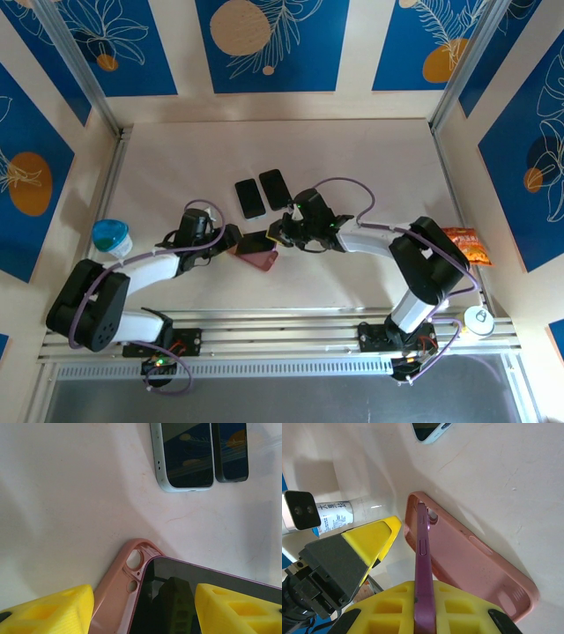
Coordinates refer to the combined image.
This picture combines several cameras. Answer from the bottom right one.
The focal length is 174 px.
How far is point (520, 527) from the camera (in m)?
0.113
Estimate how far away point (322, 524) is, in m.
0.417
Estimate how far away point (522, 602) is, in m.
0.119
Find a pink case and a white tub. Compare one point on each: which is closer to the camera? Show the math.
Pink case: at (471, 563), depth ≈ 14.5 cm
White tub: at (335, 513), depth ≈ 42.8 cm
Compare the depths: 14.5 < 42.8
Closer: pink case
